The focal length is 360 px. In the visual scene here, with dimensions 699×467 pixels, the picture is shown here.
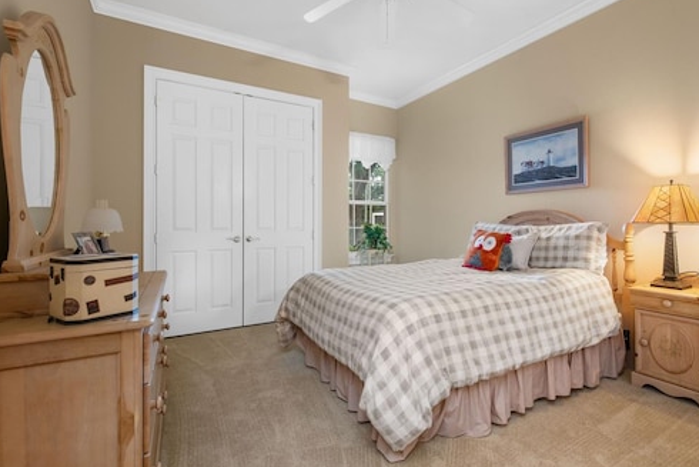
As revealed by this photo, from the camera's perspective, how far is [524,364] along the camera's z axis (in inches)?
77.7

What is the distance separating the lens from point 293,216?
4.13m

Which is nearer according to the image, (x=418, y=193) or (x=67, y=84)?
(x=67, y=84)

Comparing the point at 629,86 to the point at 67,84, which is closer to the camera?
the point at 67,84

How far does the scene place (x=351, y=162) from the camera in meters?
5.16

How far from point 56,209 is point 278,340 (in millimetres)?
1744

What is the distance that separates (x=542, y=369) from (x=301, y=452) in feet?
4.73

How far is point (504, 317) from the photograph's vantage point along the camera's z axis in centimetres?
197

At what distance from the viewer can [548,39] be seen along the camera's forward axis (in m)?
3.15

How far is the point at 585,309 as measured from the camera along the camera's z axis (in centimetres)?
224

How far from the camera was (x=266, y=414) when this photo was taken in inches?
85.3

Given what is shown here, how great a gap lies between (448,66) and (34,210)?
3996mm

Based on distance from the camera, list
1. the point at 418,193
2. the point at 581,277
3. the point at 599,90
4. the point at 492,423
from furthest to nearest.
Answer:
the point at 418,193 → the point at 599,90 → the point at 581,277 → the point at 492,423

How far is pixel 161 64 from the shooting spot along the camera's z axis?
347cm

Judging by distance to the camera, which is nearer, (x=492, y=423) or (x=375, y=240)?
(x=492, y=423)

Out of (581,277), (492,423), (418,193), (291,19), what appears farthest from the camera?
(418,193)

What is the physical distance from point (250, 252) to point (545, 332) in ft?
9.41

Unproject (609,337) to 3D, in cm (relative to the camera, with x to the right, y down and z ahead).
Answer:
(183, 73, 242)

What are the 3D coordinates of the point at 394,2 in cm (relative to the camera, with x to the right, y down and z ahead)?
(31, -155, 236)

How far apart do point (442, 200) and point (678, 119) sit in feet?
8.23

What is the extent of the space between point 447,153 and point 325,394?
127 inches

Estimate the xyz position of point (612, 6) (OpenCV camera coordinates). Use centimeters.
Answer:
(211, -182, 265)

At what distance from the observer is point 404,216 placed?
207 inches
